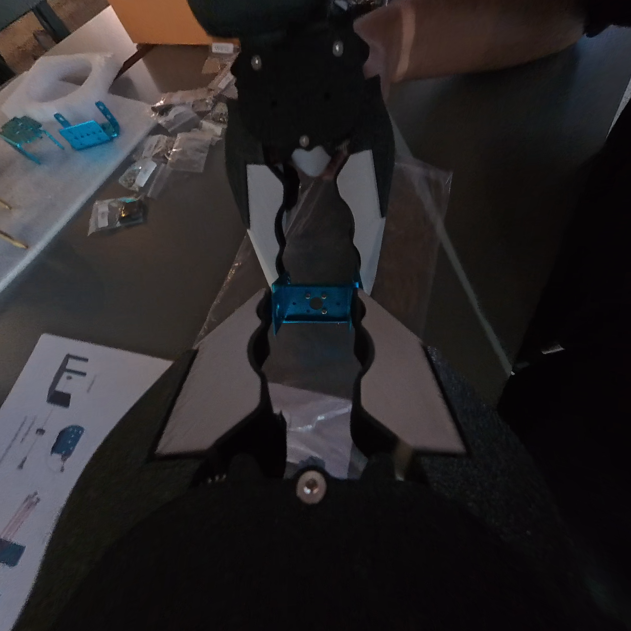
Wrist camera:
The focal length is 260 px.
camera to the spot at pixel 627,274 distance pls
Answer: The camera is 16.1 cm from the spot at pixel 627,274.
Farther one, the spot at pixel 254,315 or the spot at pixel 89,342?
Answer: I think the spot at pixel 89,342.
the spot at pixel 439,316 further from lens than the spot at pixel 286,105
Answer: yes
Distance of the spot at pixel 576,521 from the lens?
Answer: I'd estimate 15.9 cm.
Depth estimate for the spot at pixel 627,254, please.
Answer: The depth is 16.3 cm.
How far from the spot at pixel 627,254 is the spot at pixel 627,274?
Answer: 1.3 cm
